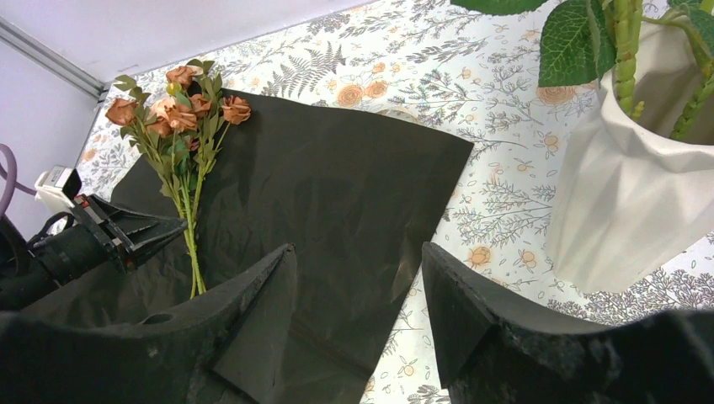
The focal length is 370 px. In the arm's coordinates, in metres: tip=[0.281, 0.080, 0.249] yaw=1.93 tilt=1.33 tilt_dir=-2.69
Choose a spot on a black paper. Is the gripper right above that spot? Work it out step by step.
Black paper: pixel (331, 181)
Where the gripper would land: (455, 321)
Gap right in the image ≈ -0.133 m
Gap up in the image ≈ 0.177 m
Image right, in the arm's axes = (cos(yaw), sin(yaw)) = (cos(1.93), sin(1.93)) = (-0.352, 0.936)
Image up, in the arm's axes = (-sin(yaw), cos(yaw)) = (-0.936, -0.352)
Move = gap right × image right + gap up × image up = -0.133 × (-0.352, 0.936) + 0.177 × (-0.936, -0.352) = (-0.119, -0.187) m
Goal = tip + move = (0.281, 0.080) + (-0.119, -0.187) = (0.162, -0.107) m
Length of the move = √((-0.119)² + (-0.187)²) = 0.222 m
Lined up (within 0.02 m)? 0.222 ≥ 0.02, so no
